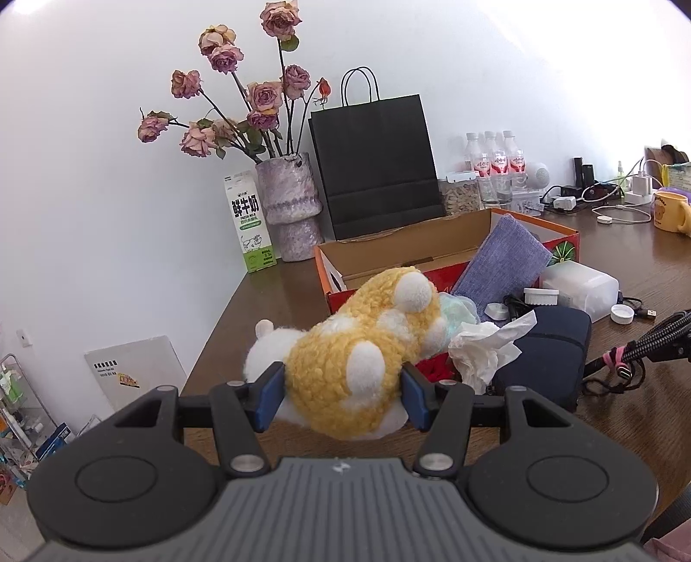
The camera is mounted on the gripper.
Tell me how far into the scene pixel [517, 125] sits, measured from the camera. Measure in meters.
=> The camera is 0.746m from pixel [517, 125].
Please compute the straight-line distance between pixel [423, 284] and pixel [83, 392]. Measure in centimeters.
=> About 141.9cm.
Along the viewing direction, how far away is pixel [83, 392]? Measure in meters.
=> Estimated at 0.947m.
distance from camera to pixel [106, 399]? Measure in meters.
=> Somewhere near 0.962m.
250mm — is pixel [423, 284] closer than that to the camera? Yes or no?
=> Yes.
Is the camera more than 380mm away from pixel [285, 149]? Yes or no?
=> Yes.
